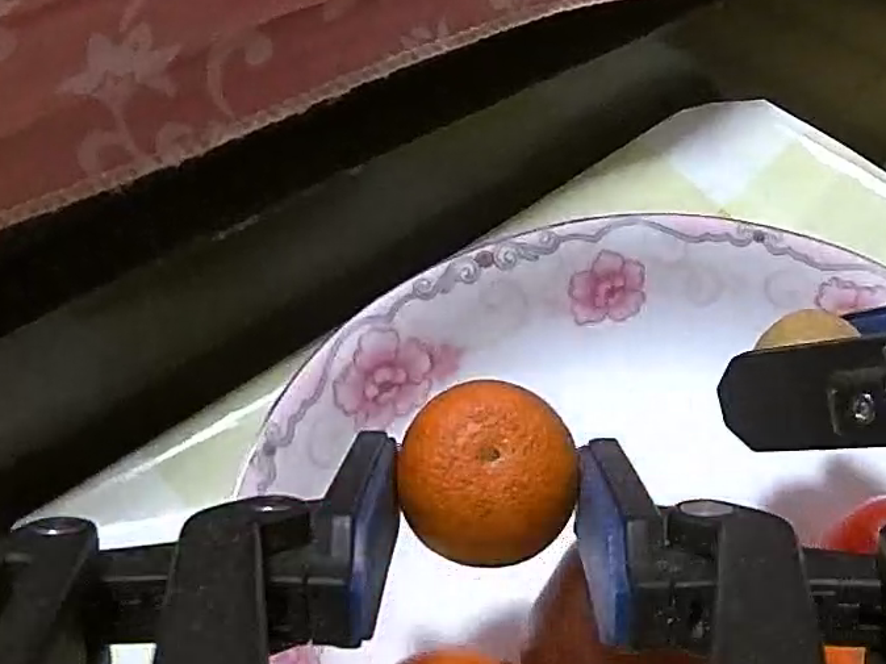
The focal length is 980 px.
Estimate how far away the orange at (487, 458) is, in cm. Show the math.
True size ~ 2.9 cm
Endpoints: (487, 380), (487, 566)
Size in pixels = 566 - 380 = 186 px
Depth = focal length * true size / size in pixels = 980 * 2.9 / 186 = 15.3 cm
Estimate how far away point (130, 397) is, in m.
0.218
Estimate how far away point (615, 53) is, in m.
0.276
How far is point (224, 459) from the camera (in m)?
0.217
